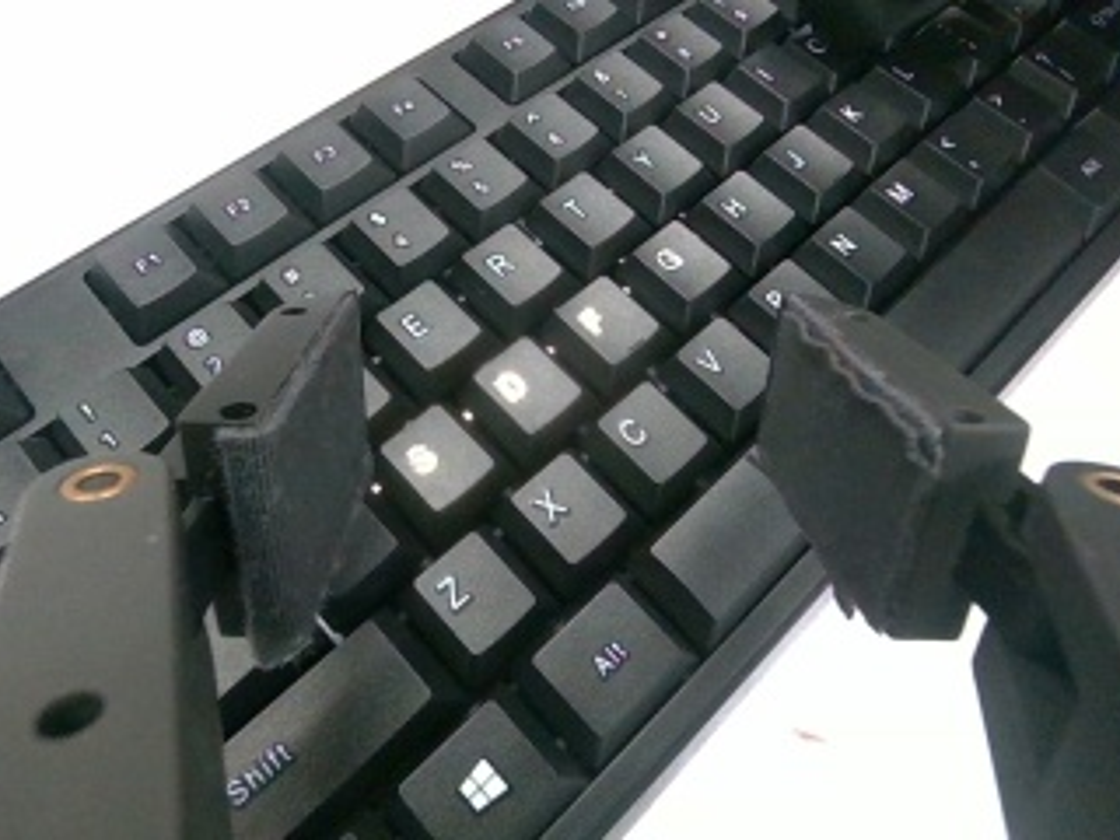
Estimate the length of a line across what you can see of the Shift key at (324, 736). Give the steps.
True size: about 1.6 cm
Edge pixels: (284, 694), (366, 780)
Apparent size = sqrt((366 - 284)^2 + (780 - 694)^2) = 119 px
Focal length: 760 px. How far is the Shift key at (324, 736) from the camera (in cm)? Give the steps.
Distance = focal length * true size / apparent size = 760 * 1.6 / 119 = 10.2 cm
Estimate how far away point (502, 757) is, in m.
0.100
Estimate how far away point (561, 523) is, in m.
0.113
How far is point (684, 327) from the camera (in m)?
0.132
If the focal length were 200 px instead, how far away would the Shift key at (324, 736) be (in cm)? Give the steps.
Distance = focal length * true size / apparent size = 200 * 1.6 / 119 = 2.7 cm
